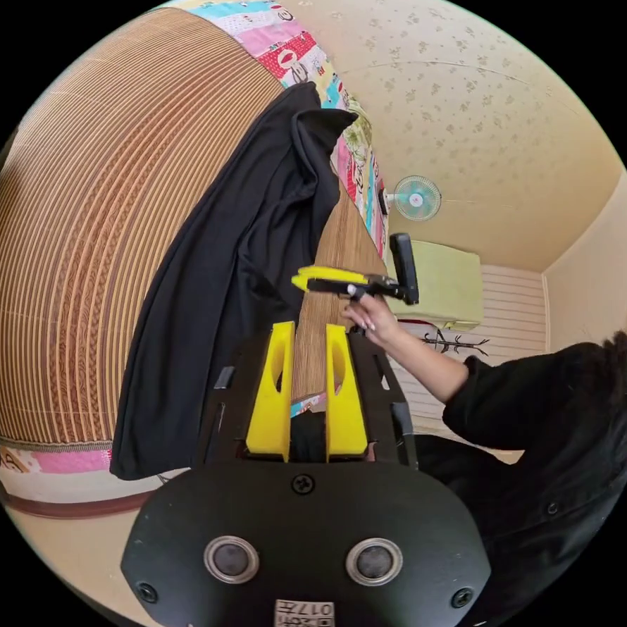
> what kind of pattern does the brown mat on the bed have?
the mat has a pattern of narrow stripes in shades of brown.
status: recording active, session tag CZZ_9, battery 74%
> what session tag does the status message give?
the session tag is CZZ_9.
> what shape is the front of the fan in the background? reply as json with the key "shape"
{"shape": "round"}
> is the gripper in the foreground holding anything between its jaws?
no, its jaws look open and don't seem to be holding anything.
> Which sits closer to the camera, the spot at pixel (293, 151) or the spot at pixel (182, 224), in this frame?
The spot at pixel (182, 224)
